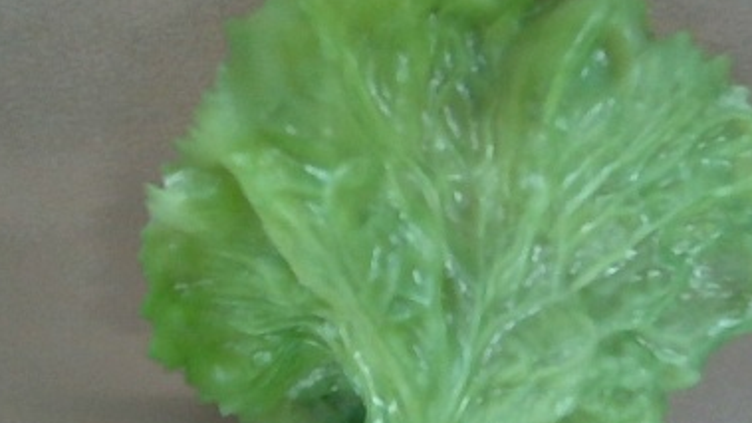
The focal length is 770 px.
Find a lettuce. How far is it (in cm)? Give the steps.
Pixel: (465, 209)
Endpoints: (238, 416), (646, 15)
Span in pixels = √((646 - 238)² + (416 - 15)²) = 572 px
Real span ≈ 10.0 cm
Depth = focal length × real span / span in pixels = 770 × 10.0 / 572 = 13.5 cm
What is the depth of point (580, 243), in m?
0.128
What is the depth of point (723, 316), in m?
0.138
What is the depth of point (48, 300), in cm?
14.3
